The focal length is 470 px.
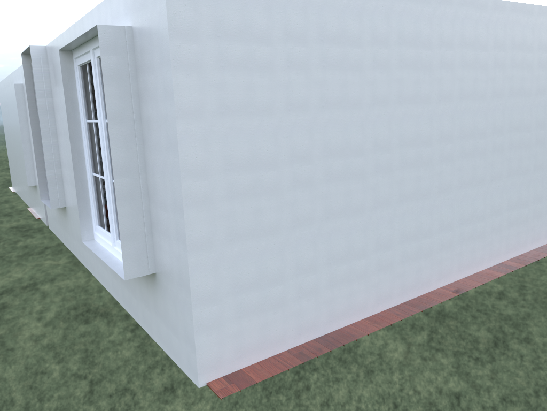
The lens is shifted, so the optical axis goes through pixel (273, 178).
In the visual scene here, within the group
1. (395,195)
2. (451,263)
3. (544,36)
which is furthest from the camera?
(544,36)

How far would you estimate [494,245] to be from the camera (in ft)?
18.2

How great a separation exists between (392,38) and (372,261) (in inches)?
80.4

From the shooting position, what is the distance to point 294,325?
12.9ft

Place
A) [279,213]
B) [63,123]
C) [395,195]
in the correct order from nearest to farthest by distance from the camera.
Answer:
[279,213] < [395,195] < [63,123]

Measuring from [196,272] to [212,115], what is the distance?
1.13m

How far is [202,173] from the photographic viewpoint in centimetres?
333

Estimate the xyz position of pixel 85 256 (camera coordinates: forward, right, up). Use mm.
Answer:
(6327, -2519, -1029)

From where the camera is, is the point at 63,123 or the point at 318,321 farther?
the point at 63,123

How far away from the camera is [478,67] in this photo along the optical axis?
5.04 metres

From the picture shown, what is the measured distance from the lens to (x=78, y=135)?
491cm

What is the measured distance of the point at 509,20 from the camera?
207 inches

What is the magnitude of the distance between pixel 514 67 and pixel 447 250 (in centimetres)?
225

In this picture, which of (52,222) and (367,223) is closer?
(367,223)

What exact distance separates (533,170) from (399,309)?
275 cm

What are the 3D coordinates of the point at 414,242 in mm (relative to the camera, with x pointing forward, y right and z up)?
(4723, 1411, -629)

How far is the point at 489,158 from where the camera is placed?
5310mm

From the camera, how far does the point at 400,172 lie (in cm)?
450

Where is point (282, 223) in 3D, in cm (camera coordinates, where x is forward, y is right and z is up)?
(377, 7, -35)

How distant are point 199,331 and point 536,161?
4.73 metres

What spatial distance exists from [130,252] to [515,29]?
188 inches

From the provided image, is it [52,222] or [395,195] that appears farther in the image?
[52,222]

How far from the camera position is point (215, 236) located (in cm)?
344
